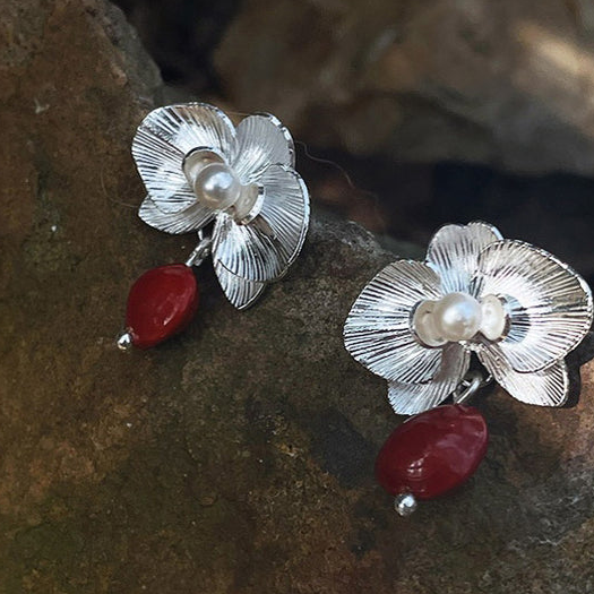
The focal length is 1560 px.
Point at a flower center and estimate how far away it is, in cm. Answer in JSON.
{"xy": [459, 318], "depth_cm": 15.7}
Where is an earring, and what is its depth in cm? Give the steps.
Location: (446, 342)
Edge pixels: (382, 487), (525, 244)
Span in pixels = sqrt((525 - 382)^2 + (487 - 244)^2) = 282 px
Physical span: about 2.9 cm
Depth = focal length * physical span / span in pixels = 1560 * 2.9 / 282 = 16.0 cm
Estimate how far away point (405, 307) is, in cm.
16.1
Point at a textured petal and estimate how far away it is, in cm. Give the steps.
Location: (535, 303)
Edge pixels: (502, 240), (562, 356)
Span in pixels = sqrt((562 - 502)^2 + (356 - 240)^2) = 131 px
Physical span: about 1.3 cm
Depth = focal length * physical span / span in pixels = 1560 * 1.3 / 131 = 15.5 cm
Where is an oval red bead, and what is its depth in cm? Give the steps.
Location: (432, 452)
Edge pixels: (379, 482), (484, 421)
Span in pixels = sqrt((484 - 379)^2 + (482 - 421)^2) = 121 px
Physical span: about 1.2 cm
Depth = focal length * physical span / span in pixels = 1560 * 1.2 / 121 = 15.5 cm
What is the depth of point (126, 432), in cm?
16.3
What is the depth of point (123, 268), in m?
0.171
